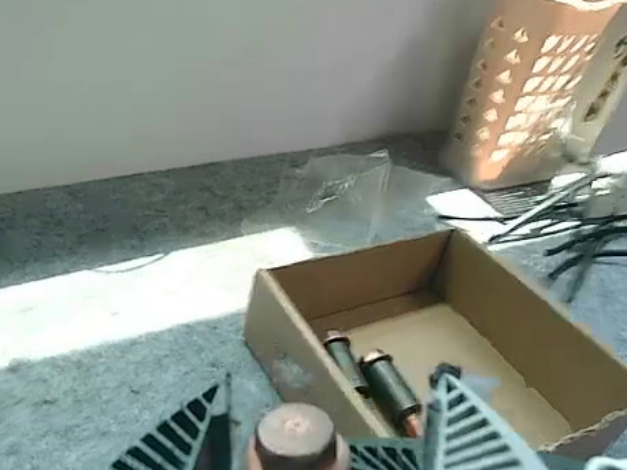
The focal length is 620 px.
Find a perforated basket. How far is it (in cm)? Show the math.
Position in the image: (537, 67)
Edge pixels: (485, 188), (562, 2)
Apparent size = √((562 - 485)² + (188 - 2)²) = 201 px
Actual size ≈ 15.9 cm
Depth = focal length · actual size / apparent size = 620 · 15.9 / 201 = 49.0 cm
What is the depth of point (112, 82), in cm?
45.1
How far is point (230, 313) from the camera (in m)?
0.385
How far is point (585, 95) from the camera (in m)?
0.556
